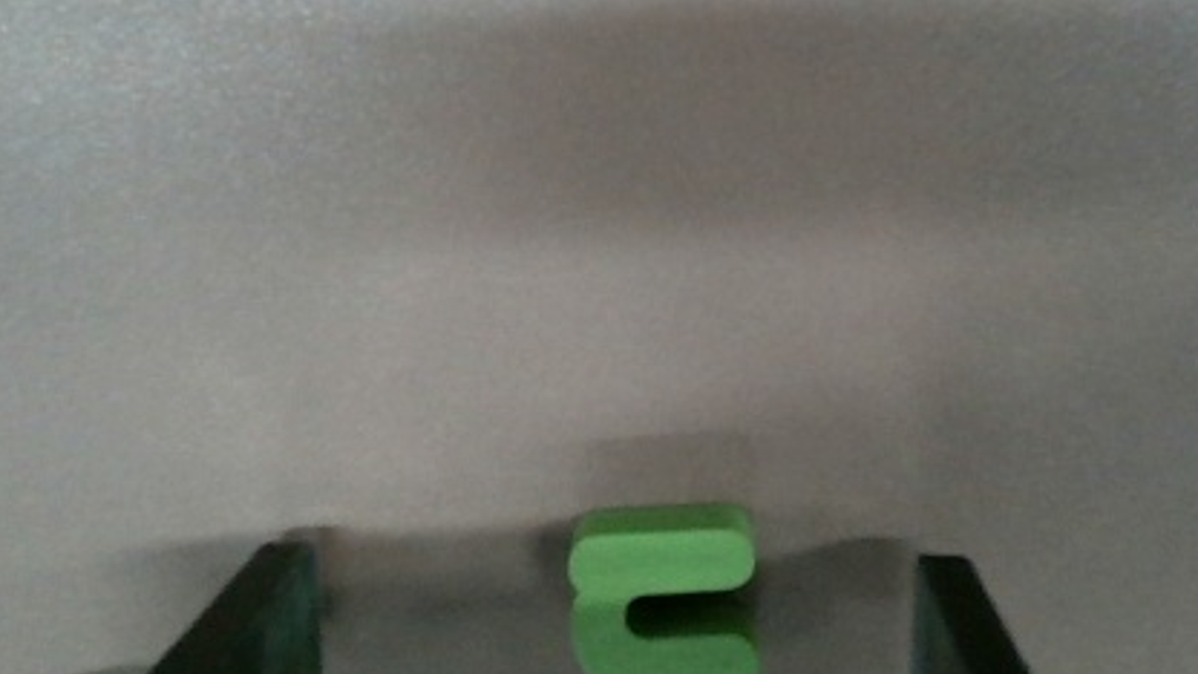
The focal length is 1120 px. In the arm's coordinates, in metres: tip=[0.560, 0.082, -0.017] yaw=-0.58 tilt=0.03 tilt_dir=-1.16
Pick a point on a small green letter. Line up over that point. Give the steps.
Small green letter: at (666, 600)
Going straight down, the gripper lands at: (615, 616)
Gap right in the picture ~ 0.008 m
Gap up in the picture ~ 0.008 m
Picture right, in the arm's axes = (cos(yaw), sin(yaw)) = (cos(-0.58), sin(-0.58)) = (0.836, -0.548)
Picture up, in the arm's axes = (-sin(yaw), cos(yaw)) = (0.548, 0.836)
Move = gap right * picture right + gap up * picture up = 0.008 * (0.836, -0.548) + 0.008 * (0.548, 0.836) = (0.011, 0.002) m
Goal = tip + move = (0.560, 0.082) + (0.011, 0.002) = (0.571, 0.084) m
Length of the move = sqrt(0.011**2 + 0.002**2) = 0.011 m
Lined up to begin with (within 0.02 m)? 0.011 < 0.02, so yes
